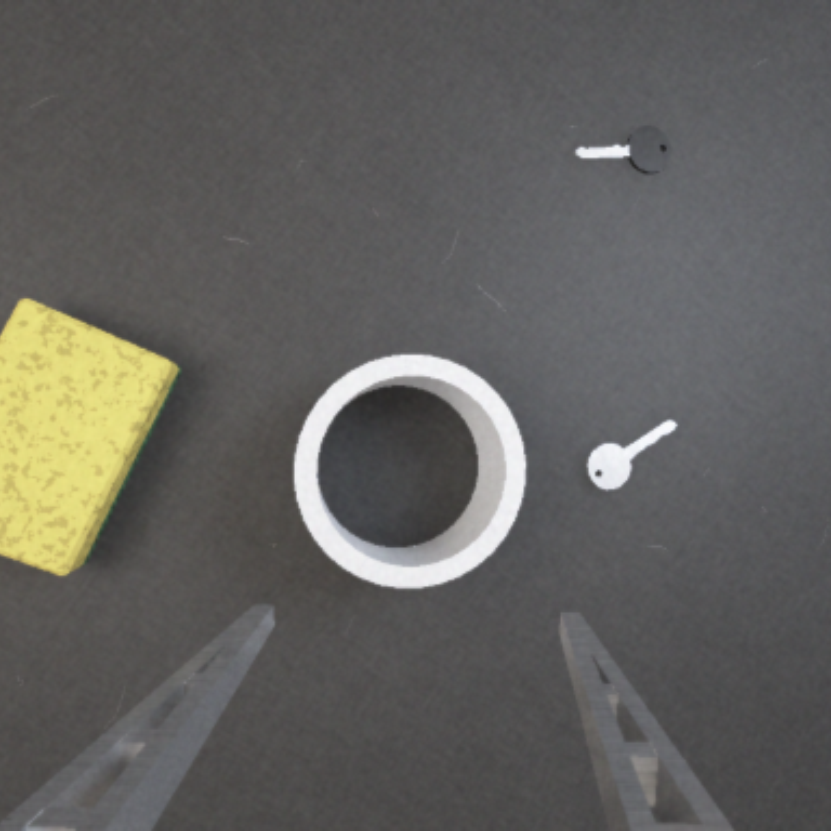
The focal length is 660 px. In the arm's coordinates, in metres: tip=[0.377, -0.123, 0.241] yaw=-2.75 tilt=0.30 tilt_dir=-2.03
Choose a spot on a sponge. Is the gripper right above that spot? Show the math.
Sponge: at (46, 440)
Spot straight below the gripper: (362, 520)
Error right in the image ≈ -0.123 m
Error up in the image ≈ 0.034 m
Image right, in the arm's axes = (cos(yaw), sin(yaw)) = (cos(-2.75), sin(-2.75)) = (-0.924, -0.382)
Image up, in the arm's axes = (-sin(yaw), cos(yaw)) = (0.382, -0.924)
Move = error right × image right + error up × image up = -0.123 × (-0.924, -0.382) + 0.034 × (0.382, -0.924) = (0.127, 0.016) m
Target = tip + move = (0.377, -0.123) + (0.127, 0.016) = (0.504, -0.107) m
Distance to move = √(0.127² + 0.016²) = 0.128 m
Lined up (within 0.02 m)? 0.128 ≥ 0.02, so no
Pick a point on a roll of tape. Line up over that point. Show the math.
Roll of tape: at (485, 498)
Spot straight below the gripper: (362, 520)
Error right in the image ≈ 0.052 m
Error up in the image ≈ 0.012 m
Image right, in the arm's axes = (cos(yaw), sin(yaw)) = (cos(-2.75), sin(-2.75)) = (-0.924, -0.382)
Image up, in the arm's axes = (-sin(yaw), cos(yaw)) = (0.382, -0.924)
Move = error right × image right + error up × image up = 0.052 × (-0.924, -0.382) + 0.012 × (0.382, -0.924) = (-0.043, -0.031) m
Target = tip + move = (0.377, -0.123) + (-0.043, -0.031) = (0.334, -0.154) m
Distance to move = √((-0.043)² + (-0.031)²) = 0.053 m
Lined up already (within 0.02 m)? 0.053 ≥ 0.02, so no
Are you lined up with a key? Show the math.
Key: at (620, 457)
Spot straight below the gripper: (362, 520)
Error right in the image ≈ 0.126 m
Error up in the image ≈ 0.031 m
Image right, in the arm's axes = (cos(yaw), sin(yaw)) = (cos(-2.75), sin(-2.75)) = (-0.924, -0.382)
Image up, in the arm's axes = (-sin(yaw), cos(yaw)) = (0.382, -0.924)
Move = error right × image right + error up × image up = 0.126 × (-0.924, -0.382) + 0.031 × (0.382, -0.924) = (-0.105, -0.077) m
Target = tip + move = (0.377, -0.123) + (-0.105, -0.077) = (0.272, -0.200) m
Distance to move = √((-0.105)² + (-0.077)²) = 0.130 m
Lined up (within 0.02 m)? 0.130 ≥ 0.02, so no
